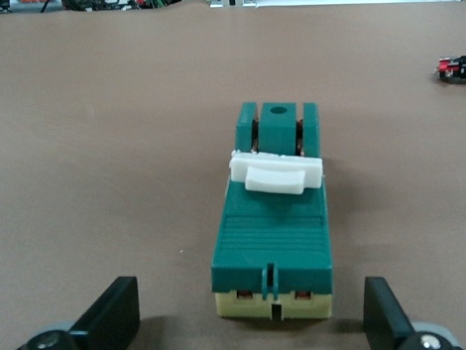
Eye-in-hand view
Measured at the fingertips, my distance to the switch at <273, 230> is 0.039 m.
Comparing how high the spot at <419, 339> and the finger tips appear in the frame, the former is lower.
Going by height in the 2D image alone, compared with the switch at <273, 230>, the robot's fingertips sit lower.
